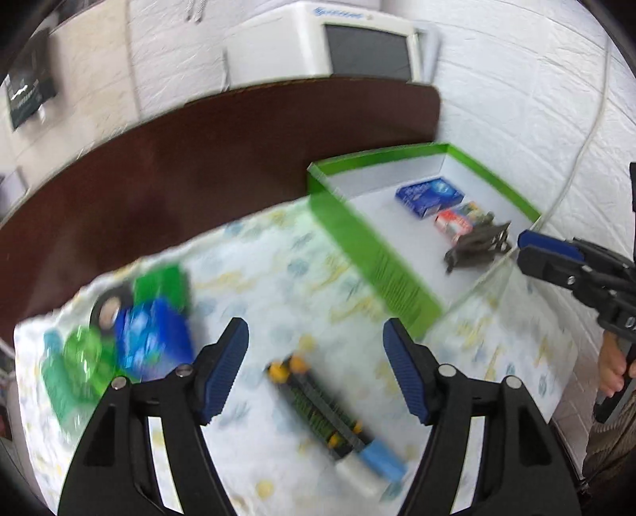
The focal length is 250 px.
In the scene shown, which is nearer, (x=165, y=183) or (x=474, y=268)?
(x=165, y=183)

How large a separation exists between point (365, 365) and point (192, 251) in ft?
0.681

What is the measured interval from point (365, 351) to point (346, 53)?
1.088 ft

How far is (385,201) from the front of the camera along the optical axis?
1.035 ft

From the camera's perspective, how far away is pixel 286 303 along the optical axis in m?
0.220

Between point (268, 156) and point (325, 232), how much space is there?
10.6cm

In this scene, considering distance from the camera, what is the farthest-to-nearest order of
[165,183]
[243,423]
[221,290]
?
[221,290], [165,183], [243,423]

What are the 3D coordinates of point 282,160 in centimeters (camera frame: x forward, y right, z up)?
(23.9, -3.8, 10.5)

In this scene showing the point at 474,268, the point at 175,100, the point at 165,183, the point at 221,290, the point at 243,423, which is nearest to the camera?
the point at 243,423

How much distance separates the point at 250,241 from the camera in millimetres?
265

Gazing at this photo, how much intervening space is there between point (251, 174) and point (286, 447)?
248 millimetres

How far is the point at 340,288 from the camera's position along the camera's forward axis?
232mm

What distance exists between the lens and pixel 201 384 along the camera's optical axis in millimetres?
67

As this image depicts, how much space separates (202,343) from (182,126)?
191 millimetres

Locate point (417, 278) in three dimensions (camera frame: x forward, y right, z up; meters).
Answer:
(0.165, 0.070, -0.014)

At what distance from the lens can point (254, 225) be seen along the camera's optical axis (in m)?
0.264

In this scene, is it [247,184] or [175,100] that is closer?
[247,184]

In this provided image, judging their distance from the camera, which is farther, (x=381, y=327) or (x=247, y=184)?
(x=247, y=184)

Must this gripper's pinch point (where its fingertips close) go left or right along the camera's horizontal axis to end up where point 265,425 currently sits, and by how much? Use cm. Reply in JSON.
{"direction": "left", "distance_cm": 4.0}

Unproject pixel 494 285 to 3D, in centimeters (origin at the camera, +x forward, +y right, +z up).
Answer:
(23.1, 20.6, -3.0)

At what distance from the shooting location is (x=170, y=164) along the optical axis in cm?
17.6

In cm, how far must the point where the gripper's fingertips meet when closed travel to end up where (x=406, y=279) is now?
8.4

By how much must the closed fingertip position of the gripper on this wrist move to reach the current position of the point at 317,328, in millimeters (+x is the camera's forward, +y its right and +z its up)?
(75, -2, -25)

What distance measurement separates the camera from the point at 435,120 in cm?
30.8

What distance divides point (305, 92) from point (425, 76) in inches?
9.94

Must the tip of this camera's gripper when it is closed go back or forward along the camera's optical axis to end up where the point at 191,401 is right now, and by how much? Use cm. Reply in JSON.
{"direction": "back", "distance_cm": 7.0}

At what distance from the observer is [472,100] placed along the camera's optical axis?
0.863 ft
